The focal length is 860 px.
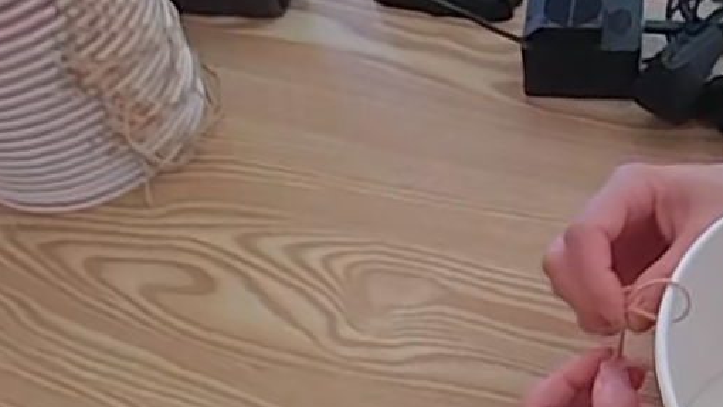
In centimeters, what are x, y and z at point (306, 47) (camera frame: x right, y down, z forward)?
(-3.8, -11.3, 65.1)

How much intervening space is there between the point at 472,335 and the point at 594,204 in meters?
0.14

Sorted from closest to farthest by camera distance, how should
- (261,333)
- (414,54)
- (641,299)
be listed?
(641,299) → (261,333) → (414,54)

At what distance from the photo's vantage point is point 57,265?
0.57 meters

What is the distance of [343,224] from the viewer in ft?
1.78

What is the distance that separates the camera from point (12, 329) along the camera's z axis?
1.780ft

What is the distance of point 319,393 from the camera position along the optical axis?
18.69 inches

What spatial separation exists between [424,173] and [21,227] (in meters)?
0.26

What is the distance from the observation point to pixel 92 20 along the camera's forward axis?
0.51 meters

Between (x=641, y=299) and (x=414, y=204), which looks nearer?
(x=641, y=299)

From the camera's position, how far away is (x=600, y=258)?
0.35 meters

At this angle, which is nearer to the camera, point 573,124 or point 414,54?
point 573,124

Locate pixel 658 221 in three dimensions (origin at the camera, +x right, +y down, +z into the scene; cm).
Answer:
(13.2, 0.8, 37.1)

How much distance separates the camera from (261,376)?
0.49m

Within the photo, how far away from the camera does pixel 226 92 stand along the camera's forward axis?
0.64m

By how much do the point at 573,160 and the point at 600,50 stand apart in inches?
2.79

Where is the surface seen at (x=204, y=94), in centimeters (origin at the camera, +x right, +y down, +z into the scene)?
(-10.5, -7.3, 61.8)

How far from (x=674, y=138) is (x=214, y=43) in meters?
0.34

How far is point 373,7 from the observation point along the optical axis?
65.8 centimetres

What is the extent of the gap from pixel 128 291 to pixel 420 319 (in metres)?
0.18

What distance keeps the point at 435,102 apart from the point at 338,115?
67 millimetres

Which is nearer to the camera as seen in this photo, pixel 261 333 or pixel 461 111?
pixel 261 333

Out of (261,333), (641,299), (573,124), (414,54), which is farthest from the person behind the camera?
(414,54)
